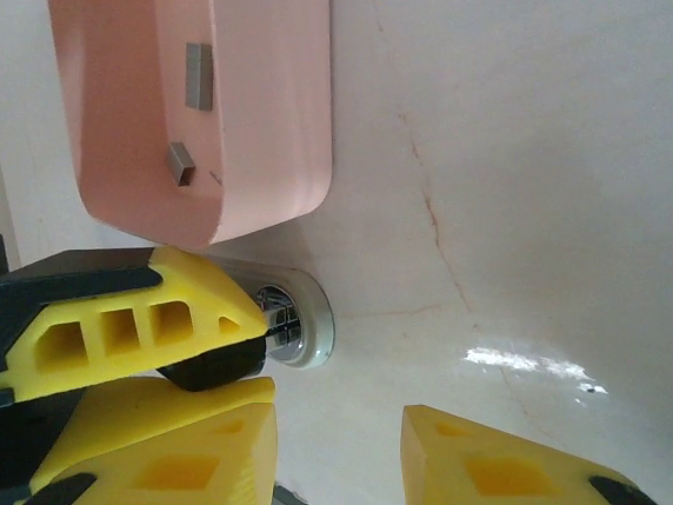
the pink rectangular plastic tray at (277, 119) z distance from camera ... 0.12 m.
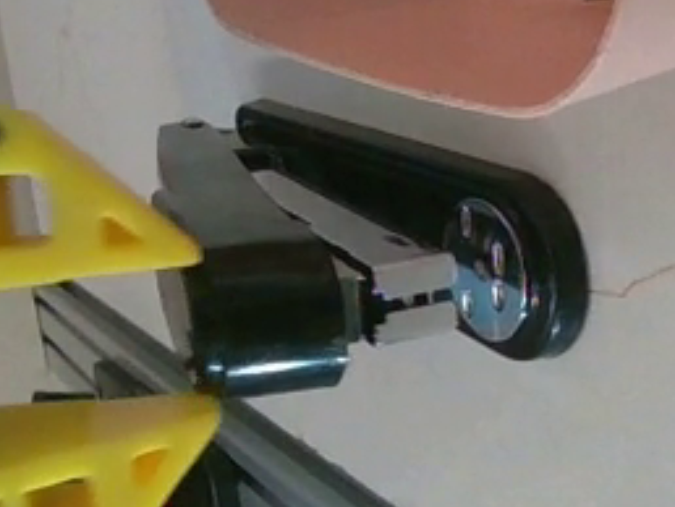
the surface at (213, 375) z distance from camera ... 0.17 m.
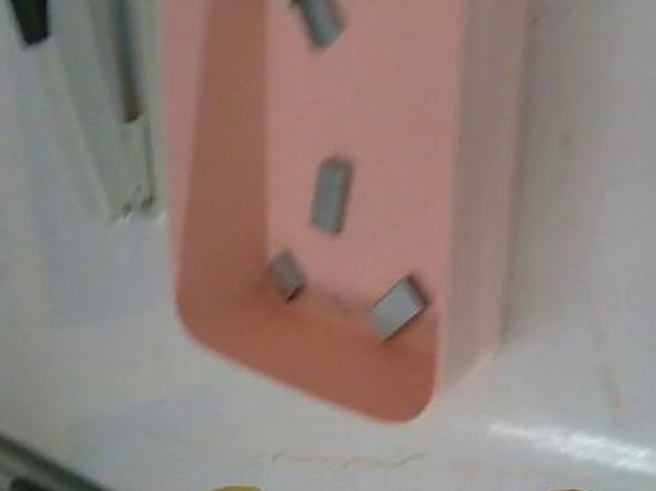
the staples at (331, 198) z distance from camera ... 0.24 m.
